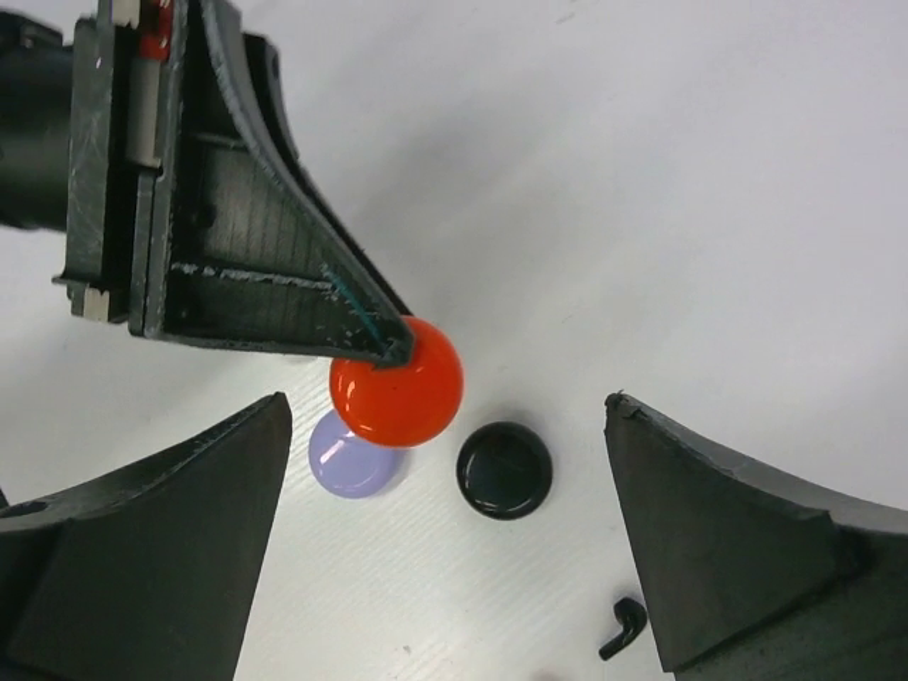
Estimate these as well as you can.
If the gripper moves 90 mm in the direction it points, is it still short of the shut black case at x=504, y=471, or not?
nope

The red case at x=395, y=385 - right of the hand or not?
nope

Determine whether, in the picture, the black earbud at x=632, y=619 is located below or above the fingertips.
below

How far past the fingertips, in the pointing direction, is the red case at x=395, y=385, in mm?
roughly 29 mm

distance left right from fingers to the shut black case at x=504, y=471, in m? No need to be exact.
0.03 m right

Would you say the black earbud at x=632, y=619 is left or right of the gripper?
right

